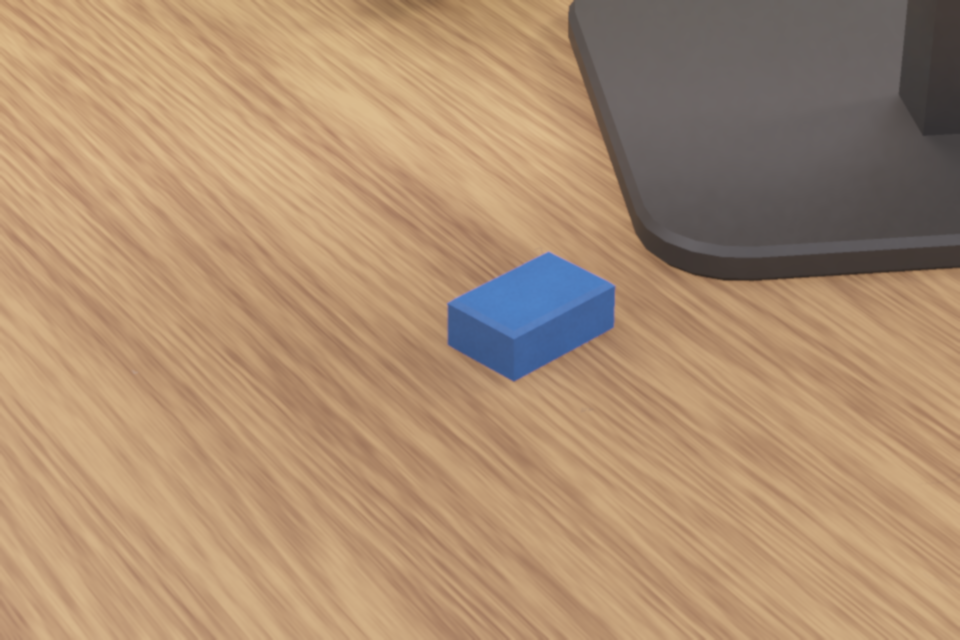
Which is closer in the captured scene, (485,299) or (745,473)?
(745,473)

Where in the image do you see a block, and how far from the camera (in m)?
(530, 315), 0.568 m

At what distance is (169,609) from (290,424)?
0.070 metres

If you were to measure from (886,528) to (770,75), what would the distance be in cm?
19.9

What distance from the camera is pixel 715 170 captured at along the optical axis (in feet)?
2.088

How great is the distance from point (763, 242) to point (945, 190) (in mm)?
56

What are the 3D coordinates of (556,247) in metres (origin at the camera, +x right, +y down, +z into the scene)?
(0.020, -0.018, 0.623)

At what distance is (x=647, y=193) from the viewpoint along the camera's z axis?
2.054ft

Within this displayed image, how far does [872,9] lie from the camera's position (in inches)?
28.39

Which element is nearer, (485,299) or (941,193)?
(485,299)

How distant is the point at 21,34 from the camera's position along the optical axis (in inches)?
28.81

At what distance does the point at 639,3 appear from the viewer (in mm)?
725

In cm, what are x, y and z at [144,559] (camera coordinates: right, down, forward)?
(-7.0, 5.0, 51.2)

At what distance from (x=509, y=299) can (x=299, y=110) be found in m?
0.140

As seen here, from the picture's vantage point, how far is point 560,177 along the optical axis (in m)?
0.654

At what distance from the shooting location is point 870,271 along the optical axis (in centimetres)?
60.8

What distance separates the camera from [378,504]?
0.528 meters

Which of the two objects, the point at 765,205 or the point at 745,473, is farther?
the point at 765,205
